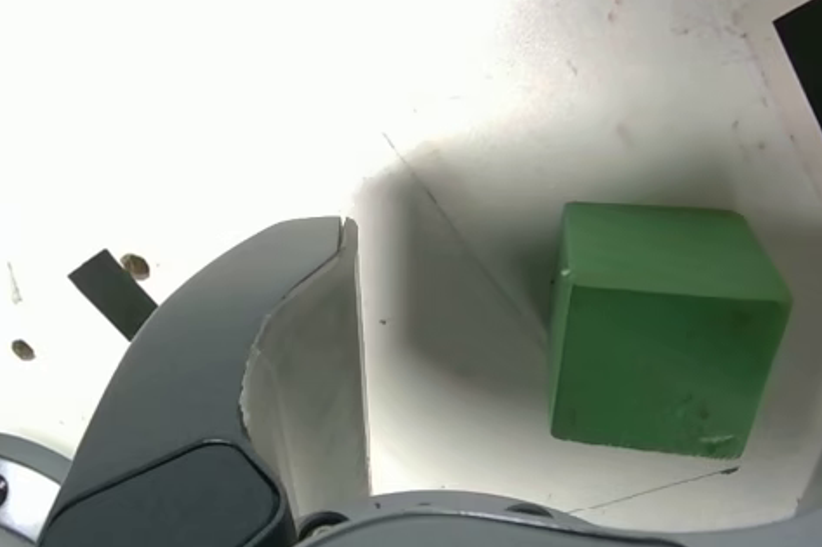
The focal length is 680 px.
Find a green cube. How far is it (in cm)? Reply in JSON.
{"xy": [661, 330], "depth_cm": 13.0}
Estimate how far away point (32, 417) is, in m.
0.252
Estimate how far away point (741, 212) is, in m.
0.155
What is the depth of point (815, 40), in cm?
13.4
